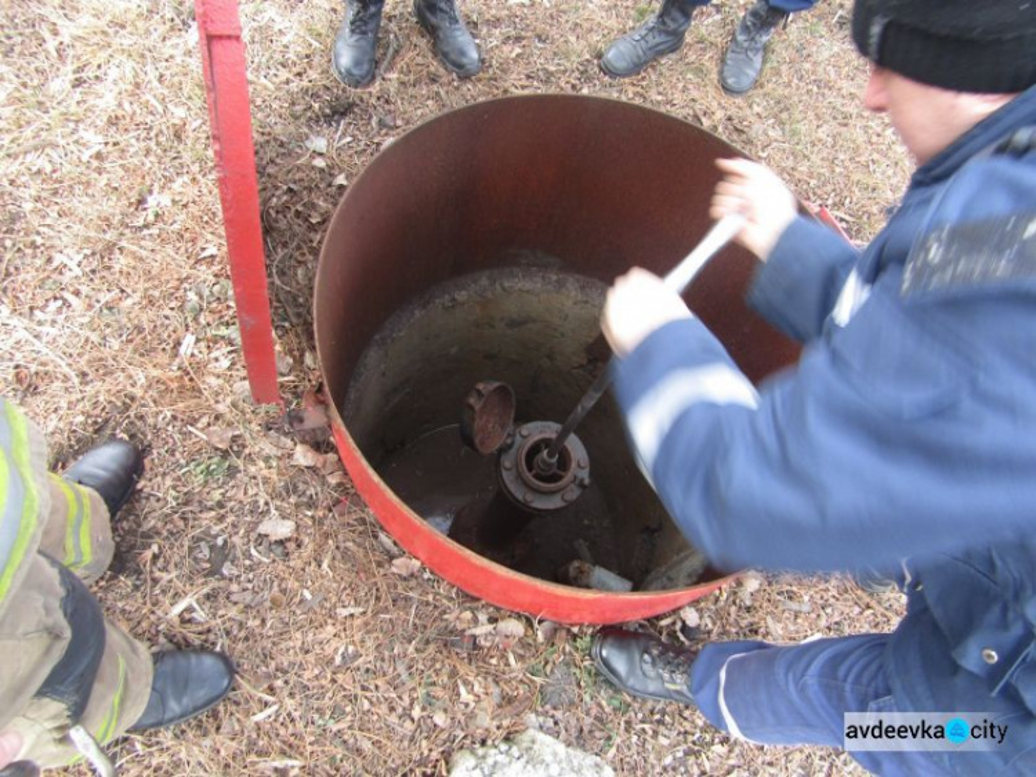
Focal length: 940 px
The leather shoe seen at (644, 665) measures 0.13 m across.
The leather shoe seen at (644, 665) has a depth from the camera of 1.95 m.
